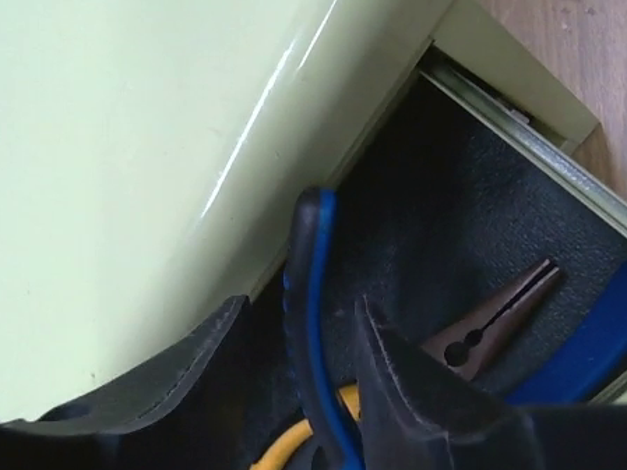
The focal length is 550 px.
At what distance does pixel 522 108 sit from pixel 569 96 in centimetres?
3.1

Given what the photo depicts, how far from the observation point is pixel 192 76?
13.7cm

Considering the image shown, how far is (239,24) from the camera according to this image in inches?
5.05

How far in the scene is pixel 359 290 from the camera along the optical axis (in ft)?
0.749

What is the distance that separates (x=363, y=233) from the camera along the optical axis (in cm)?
22.8

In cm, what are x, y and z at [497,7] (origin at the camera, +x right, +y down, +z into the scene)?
(9.6, -11.8, 28.2)

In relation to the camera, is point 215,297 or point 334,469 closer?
point 215,297

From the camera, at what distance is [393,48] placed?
0.422ft

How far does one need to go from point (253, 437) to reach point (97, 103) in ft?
0.561

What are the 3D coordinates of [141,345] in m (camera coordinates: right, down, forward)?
(-0.049, 0.032, 0.157)

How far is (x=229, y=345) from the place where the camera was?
12.3 centimetres

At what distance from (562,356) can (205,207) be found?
12.0 cm

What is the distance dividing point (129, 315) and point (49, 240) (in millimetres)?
42

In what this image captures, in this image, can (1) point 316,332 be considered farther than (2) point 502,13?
No

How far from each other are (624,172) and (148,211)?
0.673 ft

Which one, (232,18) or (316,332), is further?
(316,332)

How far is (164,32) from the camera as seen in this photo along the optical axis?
143 millimetres

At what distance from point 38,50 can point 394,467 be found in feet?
0.556

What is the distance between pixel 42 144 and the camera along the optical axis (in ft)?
0.574

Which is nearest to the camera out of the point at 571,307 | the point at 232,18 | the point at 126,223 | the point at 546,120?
the point at 232,18

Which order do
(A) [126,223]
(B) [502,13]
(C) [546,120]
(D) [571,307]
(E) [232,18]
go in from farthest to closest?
1. (B) [502,13]
2. (C) [546,120]
3. (D) [571,307]
4. (A) [126,223]
5. (E) [232,18]

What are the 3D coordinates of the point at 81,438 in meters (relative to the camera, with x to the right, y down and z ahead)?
(-0.022, 0.019, 0.052)

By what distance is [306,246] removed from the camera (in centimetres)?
14.0
